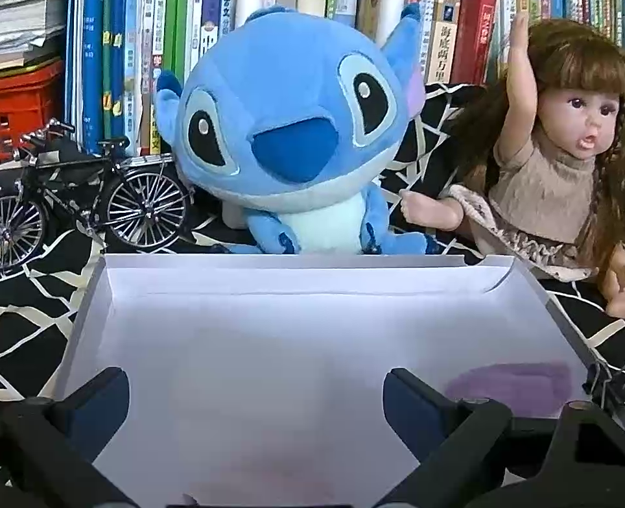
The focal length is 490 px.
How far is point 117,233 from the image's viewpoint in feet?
1.13

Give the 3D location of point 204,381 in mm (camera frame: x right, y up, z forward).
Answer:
(-58, -69, 252)

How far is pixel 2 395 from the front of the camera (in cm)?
21.5

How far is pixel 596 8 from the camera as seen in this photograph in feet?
1.42

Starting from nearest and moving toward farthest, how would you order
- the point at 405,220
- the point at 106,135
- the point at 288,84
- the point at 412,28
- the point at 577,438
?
the point at 577,438 → the point at 288,84 → the point at 412,28 → the point at 106,135 → the point at 405,220

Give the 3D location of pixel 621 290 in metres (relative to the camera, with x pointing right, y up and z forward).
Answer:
(0.273, -0.031, 0.362)

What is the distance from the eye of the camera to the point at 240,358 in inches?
10.61

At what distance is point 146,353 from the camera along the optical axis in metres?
0.26

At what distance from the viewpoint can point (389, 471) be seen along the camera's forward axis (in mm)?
218

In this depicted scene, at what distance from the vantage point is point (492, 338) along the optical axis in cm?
31.0

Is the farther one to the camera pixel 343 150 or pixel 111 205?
pixel 111 205

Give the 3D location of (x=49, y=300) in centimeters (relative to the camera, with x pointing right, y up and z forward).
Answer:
(-17.4, -3.1, 28.8)

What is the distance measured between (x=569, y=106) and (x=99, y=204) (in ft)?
1.18

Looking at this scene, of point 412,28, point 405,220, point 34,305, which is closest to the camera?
point 34,305

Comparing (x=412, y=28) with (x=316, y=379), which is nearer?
(x=316, y=379)

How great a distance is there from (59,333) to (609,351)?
15.40 inches

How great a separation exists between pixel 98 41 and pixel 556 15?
454 millimetres

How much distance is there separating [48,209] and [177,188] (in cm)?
10.0

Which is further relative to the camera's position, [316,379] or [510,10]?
[510,10]

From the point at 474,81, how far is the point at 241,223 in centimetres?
24.1

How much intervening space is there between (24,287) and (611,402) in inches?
15.23

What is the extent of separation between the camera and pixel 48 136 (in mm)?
309

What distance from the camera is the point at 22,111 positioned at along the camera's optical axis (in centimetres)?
29.6
